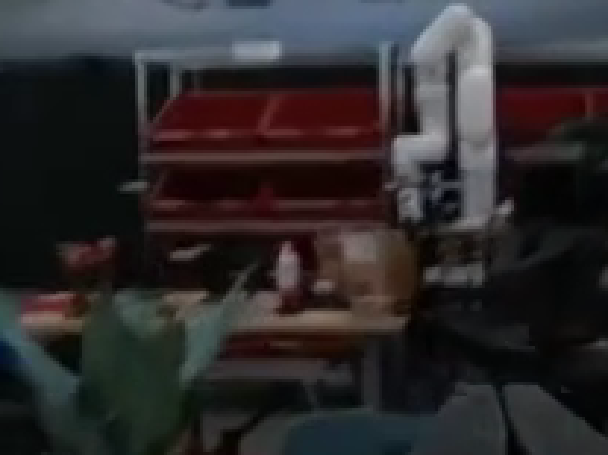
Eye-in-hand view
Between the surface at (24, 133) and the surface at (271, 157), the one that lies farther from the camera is the surface at (24, 133).
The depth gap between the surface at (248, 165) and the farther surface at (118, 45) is 1.7 metres.
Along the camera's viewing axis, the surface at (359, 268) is 3.1 metres out.
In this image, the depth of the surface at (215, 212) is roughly 3.6 metres.
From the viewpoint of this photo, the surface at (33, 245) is 4.2 metres away.
